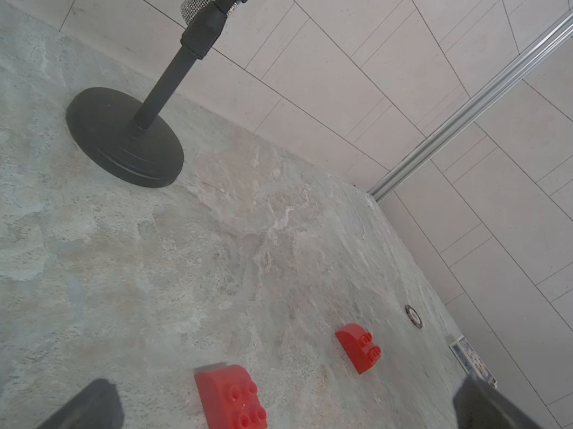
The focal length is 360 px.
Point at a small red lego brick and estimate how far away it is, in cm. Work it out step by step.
Position in the image: (236, 414)
Edges: (206, 414), (257, 399)
Size in the image = sqrt((257 - 206)^2 + (414 - 399)^2) = 53 px
Actual size: about 3.3 cm
Distance = focal length * actual size / size in the image = 360 * 3.3 / 53 = 22.4 cm
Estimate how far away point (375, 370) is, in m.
0.392
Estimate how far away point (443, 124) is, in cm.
85.1
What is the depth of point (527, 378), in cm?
67.6
